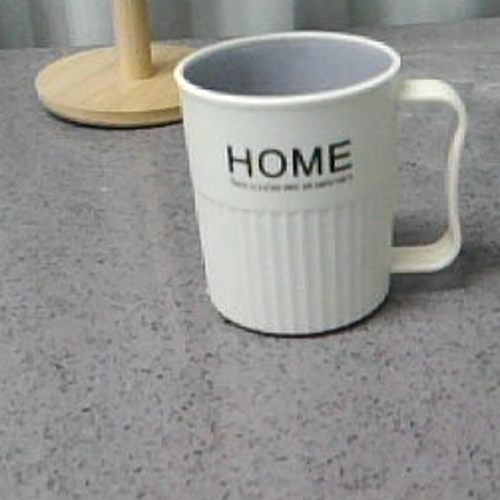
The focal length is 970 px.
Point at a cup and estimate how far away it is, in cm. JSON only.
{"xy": [289, 114], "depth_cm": 31.4}
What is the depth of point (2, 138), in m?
0.580
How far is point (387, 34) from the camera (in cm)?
71.7
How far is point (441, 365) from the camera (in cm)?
35.4
